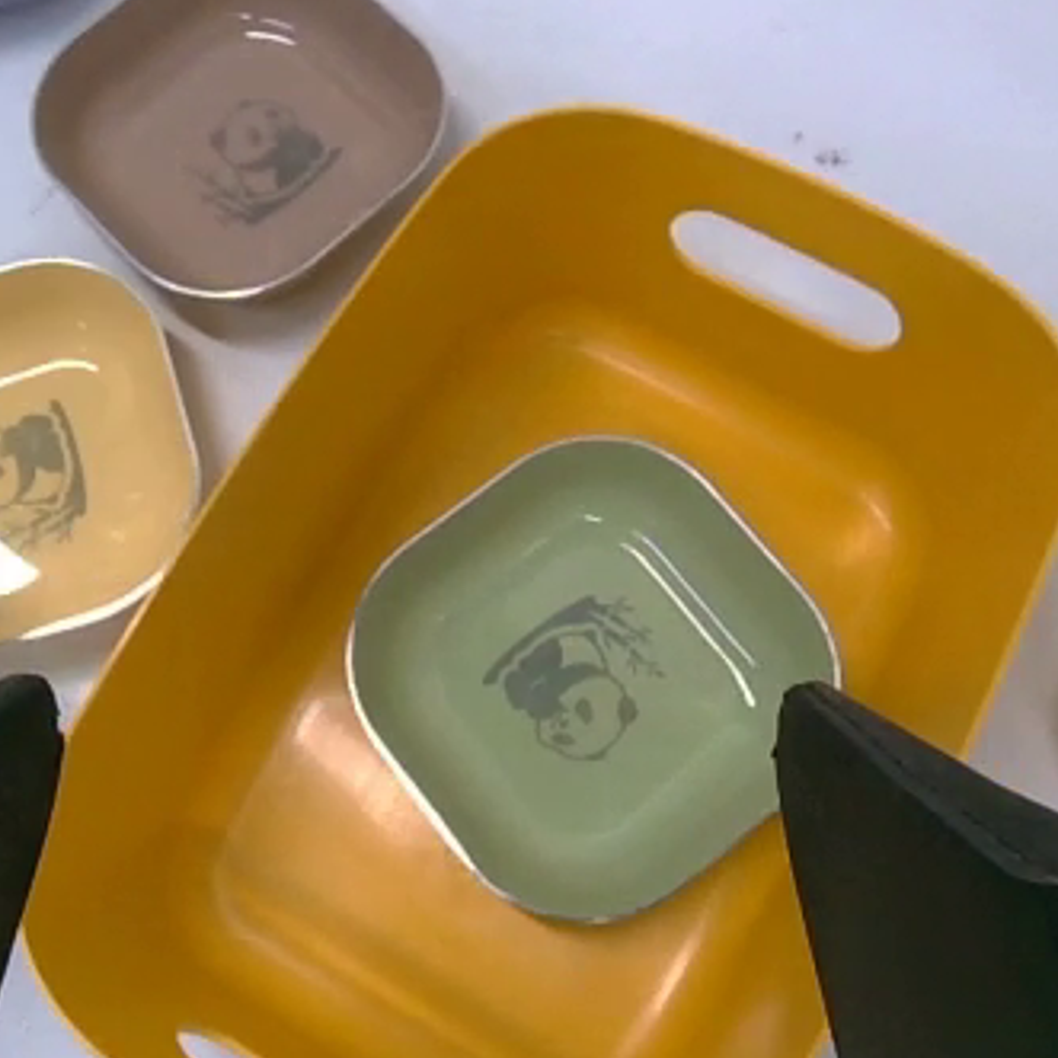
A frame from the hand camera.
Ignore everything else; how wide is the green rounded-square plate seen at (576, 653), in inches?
I'd put it at 5.7 in.

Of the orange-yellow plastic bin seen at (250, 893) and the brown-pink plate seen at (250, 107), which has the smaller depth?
The orange-yellow plastic bin.

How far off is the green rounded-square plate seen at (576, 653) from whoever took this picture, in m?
Its depth is about 0.443 m.

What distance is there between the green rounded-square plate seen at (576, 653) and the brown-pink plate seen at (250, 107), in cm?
26.6 cm

